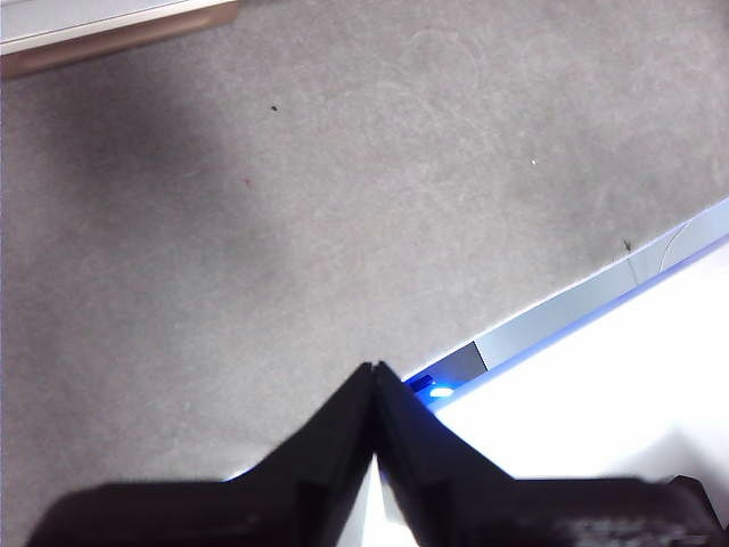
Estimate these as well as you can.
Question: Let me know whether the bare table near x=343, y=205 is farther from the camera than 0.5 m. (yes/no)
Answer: No

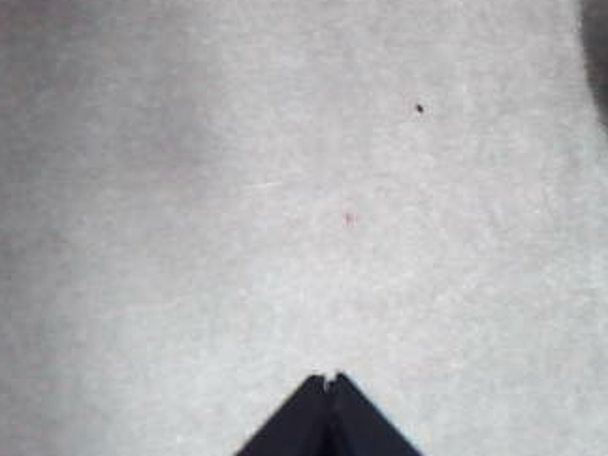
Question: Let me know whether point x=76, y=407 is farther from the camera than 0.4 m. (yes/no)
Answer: No

